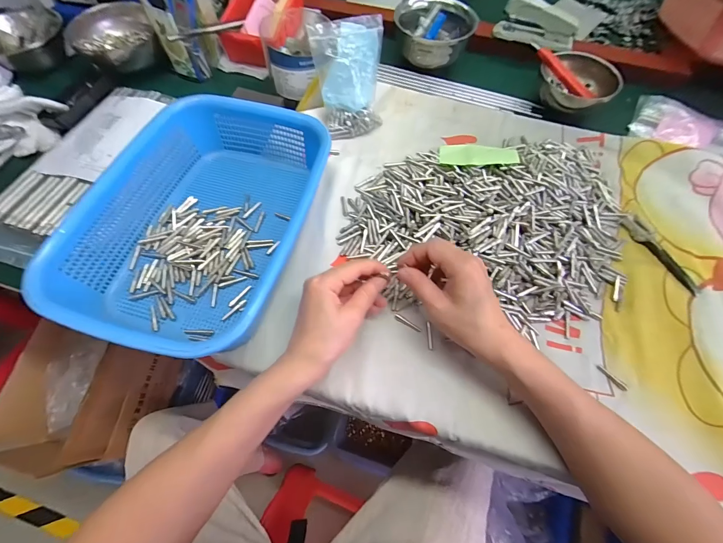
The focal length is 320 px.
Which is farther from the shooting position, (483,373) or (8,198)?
(8,198)

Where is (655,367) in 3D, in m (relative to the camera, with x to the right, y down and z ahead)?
(0.288, 0.094, 0.309)

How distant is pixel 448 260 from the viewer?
0.261m

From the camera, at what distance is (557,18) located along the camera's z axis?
18.86 inches

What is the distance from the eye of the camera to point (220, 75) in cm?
51.4

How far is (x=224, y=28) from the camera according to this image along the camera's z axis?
46.7 centimetres

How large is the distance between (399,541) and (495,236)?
41.1 centimetres

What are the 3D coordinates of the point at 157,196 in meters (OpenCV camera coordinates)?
(-0.240, -0.088, 0.371)

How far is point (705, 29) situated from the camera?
1.499 ft

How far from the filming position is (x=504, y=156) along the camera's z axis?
15.24 inches

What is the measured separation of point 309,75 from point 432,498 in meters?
0.608

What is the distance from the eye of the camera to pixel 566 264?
0.349 m

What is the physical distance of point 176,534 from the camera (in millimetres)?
230

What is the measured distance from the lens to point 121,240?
1.120ft

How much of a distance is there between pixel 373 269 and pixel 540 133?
352mm

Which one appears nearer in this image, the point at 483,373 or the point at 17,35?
the point at 483,373

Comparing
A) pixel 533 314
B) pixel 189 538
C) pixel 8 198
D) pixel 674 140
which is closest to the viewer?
pixel 189 538

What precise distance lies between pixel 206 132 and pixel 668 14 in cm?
78.2

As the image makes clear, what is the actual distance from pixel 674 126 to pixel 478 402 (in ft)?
1.609

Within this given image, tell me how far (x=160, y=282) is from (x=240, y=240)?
0.302 ft

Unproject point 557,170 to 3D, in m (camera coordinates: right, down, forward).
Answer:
(0.240, -0.123, 0.385)

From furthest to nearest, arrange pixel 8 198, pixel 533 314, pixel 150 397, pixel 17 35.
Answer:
1. pixel 150 397
2. pixel 17 35
3. pixel 8 198
4. pixel 533 314

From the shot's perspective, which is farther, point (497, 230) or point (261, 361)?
point (497, 230)
